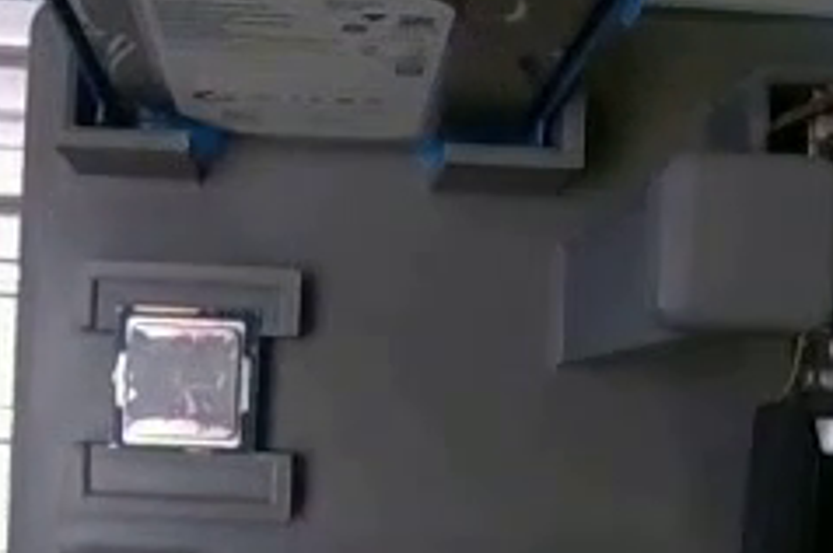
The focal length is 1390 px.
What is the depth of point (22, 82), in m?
0.369
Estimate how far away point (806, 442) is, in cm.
29.4
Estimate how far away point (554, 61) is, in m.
0.283
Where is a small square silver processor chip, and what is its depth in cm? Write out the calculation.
Location: (187, 362)
Edges: (113, 381), (250, 381)
Apparent size = 250 − 113 = 137 px
Real size ≈ 3.4 cm
Depth = focal length × real size ÷ apparent size = 1390 × 3.4 ÷ 137 = 34.5 cm
